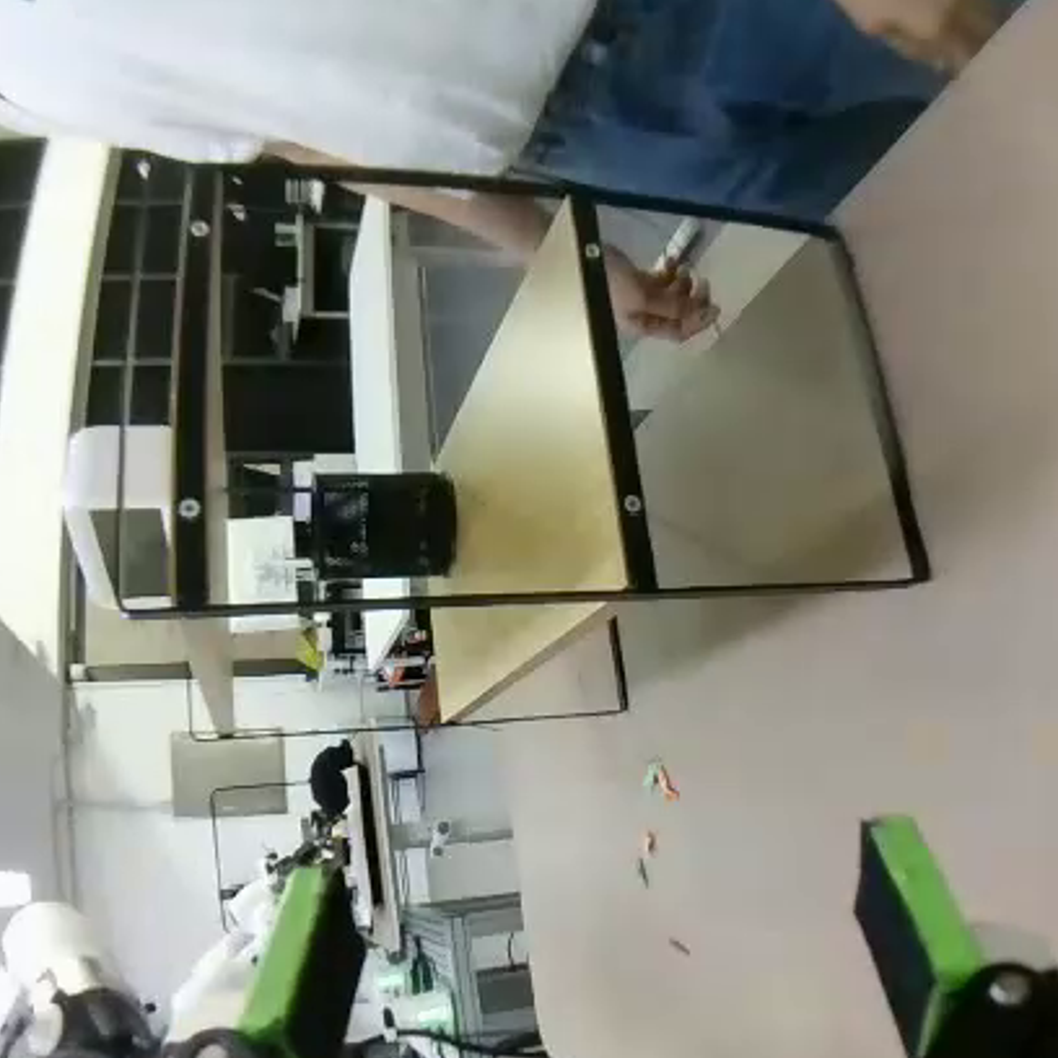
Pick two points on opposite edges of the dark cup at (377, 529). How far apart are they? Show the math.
True span ≈ 7.5 cm
Edges: (377, 475), (377, 576)
Apparent span = 576 − 475 = 101 px
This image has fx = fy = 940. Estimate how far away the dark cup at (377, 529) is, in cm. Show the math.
Depth = focal length × true span / apparent span = 940 × 7.5 / 101 = 69.8 cm
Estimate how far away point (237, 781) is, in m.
6.22
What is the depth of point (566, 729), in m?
0.95
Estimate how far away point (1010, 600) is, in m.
0.39
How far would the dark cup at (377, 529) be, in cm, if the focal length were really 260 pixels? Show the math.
Depth = focal length × true span / apparent span = 260 × 7.5 / 101 = 19.3 cm
